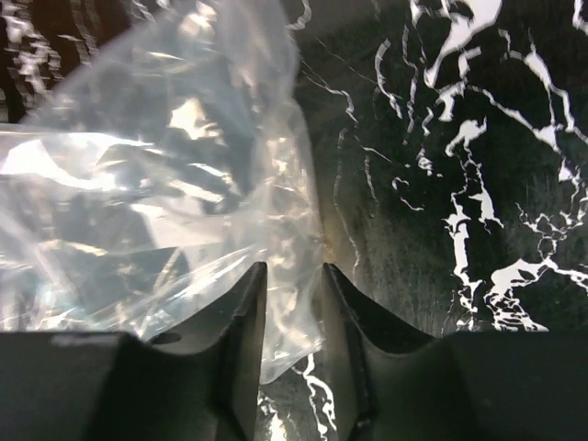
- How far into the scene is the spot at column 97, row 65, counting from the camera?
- It's about 28.1 centimeters away.
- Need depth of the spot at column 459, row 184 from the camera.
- Roughly 18.9 centimeters.
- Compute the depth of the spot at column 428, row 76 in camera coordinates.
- Depth: 18.5 centimeters.
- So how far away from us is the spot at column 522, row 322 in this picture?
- It's roughly 18.8 centimeters from the lens.
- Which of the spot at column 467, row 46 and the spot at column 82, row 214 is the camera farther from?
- It's the spot at column 82, row 214.
